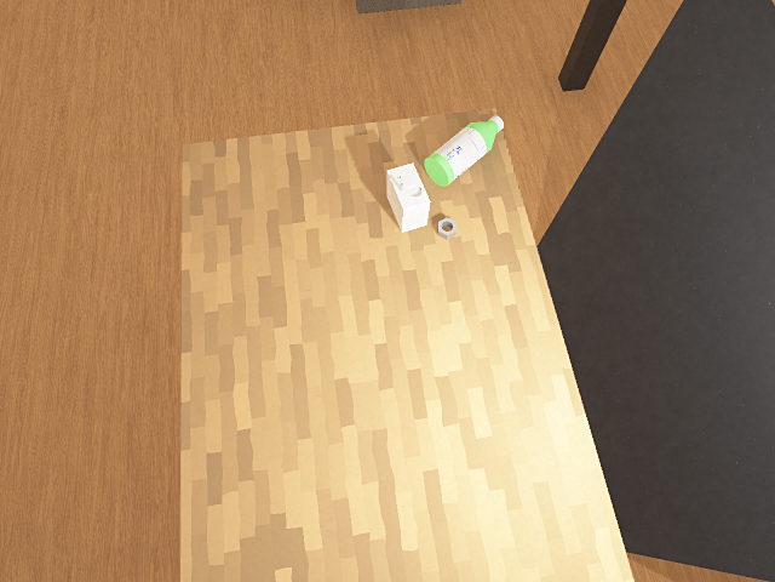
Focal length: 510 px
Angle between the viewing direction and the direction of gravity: 22°
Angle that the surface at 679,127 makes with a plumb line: 0°
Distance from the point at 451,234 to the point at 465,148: 6 in
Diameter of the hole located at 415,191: 1 in
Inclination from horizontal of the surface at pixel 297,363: 0°
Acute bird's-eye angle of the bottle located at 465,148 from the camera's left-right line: 43°
